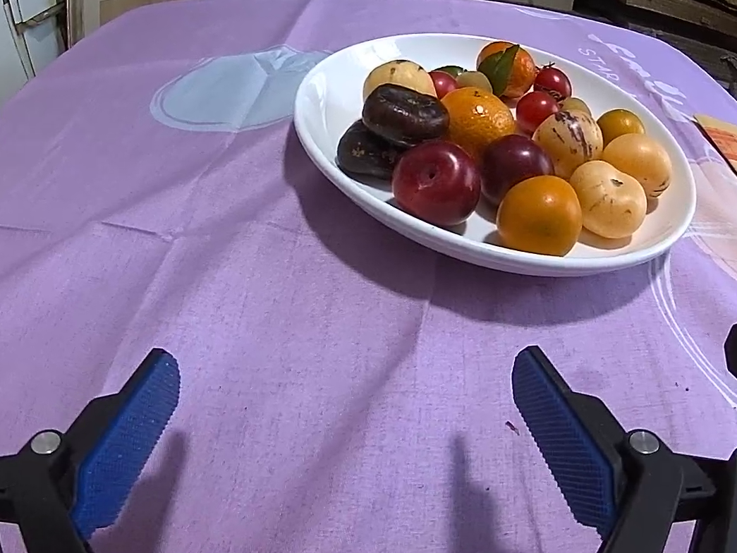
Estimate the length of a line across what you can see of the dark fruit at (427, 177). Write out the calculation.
Actual size ~ 3.9 cm
Endpoints: (396, 167), (479, 195)
Apparent size = sqrt((479 - 396)**2 + (195 - 167)**2) = 88 px
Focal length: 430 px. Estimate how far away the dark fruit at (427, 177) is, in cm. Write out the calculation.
Distance from the camera = focal length * actual size / apparent size = 430 * 3.9 / 88 = 19.1 cm
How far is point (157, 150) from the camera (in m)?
0.276
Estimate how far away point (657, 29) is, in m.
1.025
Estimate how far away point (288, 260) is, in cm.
20.5
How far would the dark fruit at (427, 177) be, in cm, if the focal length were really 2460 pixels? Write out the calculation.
Distance from the camera = focal length * actual size / apparent size = 2460 * 3.9 / 88 = 109.0 cm
